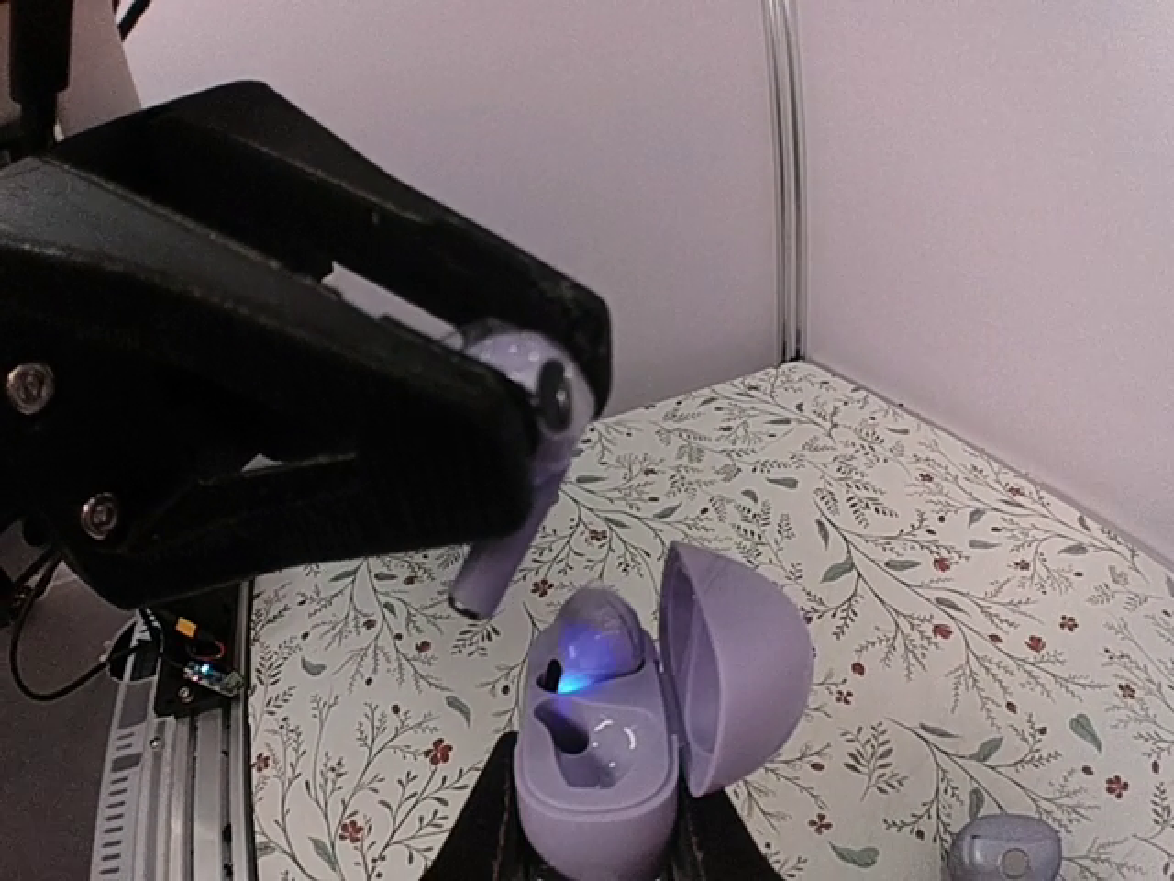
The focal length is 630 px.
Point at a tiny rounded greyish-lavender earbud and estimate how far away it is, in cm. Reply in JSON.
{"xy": [597, 624], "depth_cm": 8.7}
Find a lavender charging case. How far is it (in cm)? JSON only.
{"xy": [710, 705], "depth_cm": 6.6}
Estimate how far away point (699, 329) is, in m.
0.802
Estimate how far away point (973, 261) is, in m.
0.533
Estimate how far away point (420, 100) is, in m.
0.557
